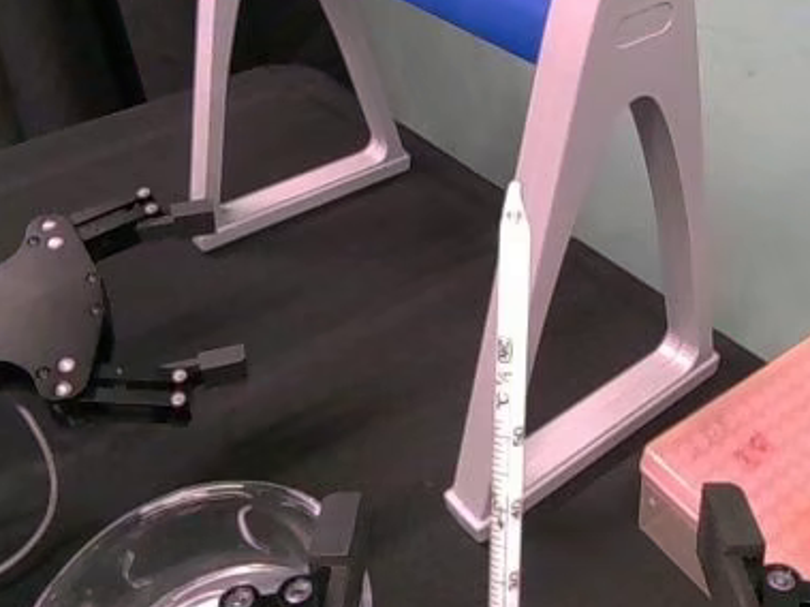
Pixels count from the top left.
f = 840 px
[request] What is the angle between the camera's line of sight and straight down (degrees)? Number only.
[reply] 49
